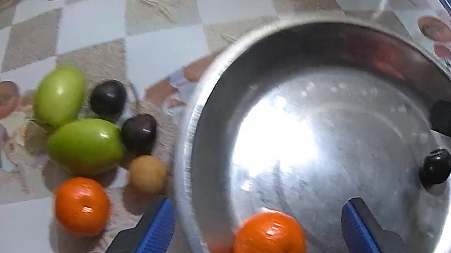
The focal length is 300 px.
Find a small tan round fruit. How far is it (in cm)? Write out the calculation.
Pixel: (147, 170)
Edge pixels: (146, 193), (149, 155)
Apparent size = sqrt((149 - 146)^2 + (193 - 155)^2) = 38 px
Physical size ≈ 2.3 cm
Depth = focal length * physical size / apparent size = 300 * 2.3 / 38 = 18.2 cm
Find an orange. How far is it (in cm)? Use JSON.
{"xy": [270, 241], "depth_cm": 15.0}
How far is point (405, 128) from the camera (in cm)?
22.6
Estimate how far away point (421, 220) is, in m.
0.20
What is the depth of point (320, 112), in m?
0.23
